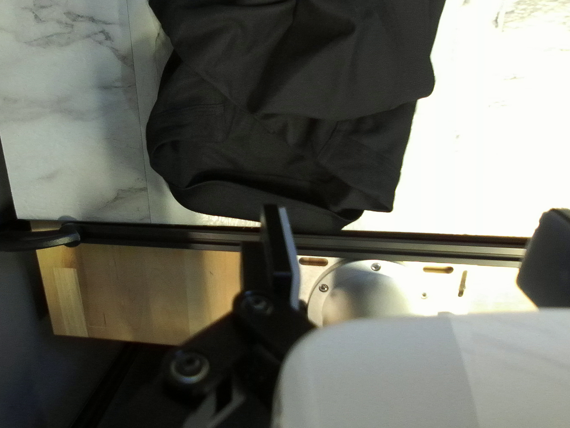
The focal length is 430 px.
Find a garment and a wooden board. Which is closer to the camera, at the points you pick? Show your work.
Garment: pixel (298, 76), depth ≈ 33.2 cm
Wooden board: pixel (129, 293), depth ≈ 50.6 cm
Depths: 33.2 < 50.6
Closer: garment
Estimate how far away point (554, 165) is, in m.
0.366
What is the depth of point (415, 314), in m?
0.390
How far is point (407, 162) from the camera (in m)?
0.386
